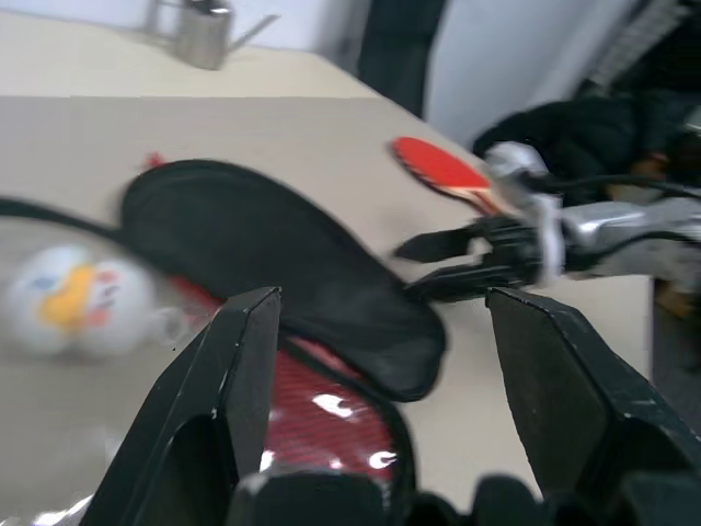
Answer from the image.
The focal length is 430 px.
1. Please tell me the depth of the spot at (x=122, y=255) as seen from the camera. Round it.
0.27 meters
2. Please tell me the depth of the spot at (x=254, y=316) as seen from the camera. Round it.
0.08 meters
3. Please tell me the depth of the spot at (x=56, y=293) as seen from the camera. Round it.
0.20 meters
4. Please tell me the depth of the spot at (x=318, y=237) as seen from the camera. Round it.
0.38 meters
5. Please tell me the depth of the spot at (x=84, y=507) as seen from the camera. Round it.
0.18 meters
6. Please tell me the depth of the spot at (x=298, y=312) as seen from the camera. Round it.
0.30 meters
